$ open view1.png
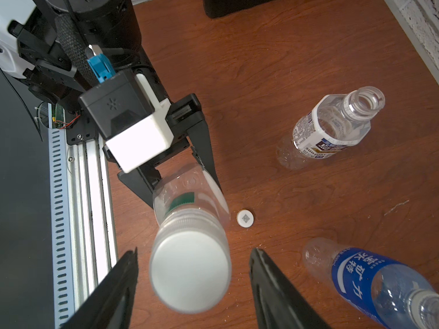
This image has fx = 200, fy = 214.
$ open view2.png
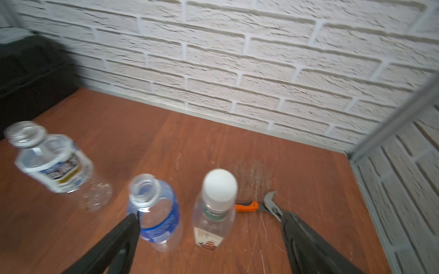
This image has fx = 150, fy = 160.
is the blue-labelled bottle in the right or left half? left
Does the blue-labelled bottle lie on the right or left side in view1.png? right
